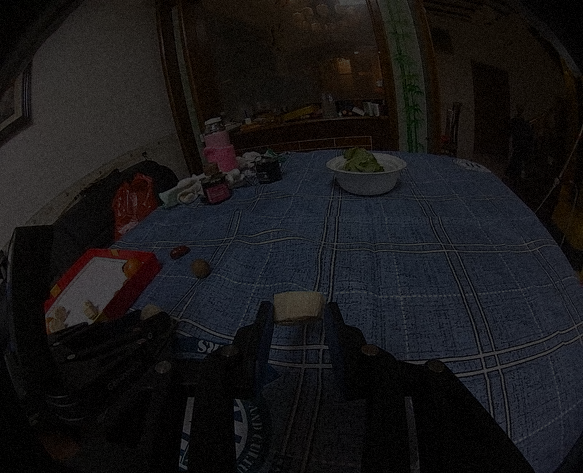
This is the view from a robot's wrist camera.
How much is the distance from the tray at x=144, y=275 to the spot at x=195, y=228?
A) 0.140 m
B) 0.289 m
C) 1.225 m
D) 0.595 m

A) 0.140 m

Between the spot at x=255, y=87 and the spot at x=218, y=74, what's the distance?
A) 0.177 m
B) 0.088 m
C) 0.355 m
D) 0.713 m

C) 0.355 m

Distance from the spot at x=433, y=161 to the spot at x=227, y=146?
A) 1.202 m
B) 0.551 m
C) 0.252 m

B) 0.551 m

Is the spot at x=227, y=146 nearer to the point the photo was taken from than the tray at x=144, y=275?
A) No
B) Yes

A) No

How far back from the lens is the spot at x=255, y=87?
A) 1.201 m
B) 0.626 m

A) 1.201 m

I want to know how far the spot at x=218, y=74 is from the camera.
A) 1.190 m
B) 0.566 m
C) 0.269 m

A) 1.190 m

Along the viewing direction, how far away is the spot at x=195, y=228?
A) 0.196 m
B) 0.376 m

B) 0.376 m

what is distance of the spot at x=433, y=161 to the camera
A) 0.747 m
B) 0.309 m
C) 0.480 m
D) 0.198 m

C) 0.480 m

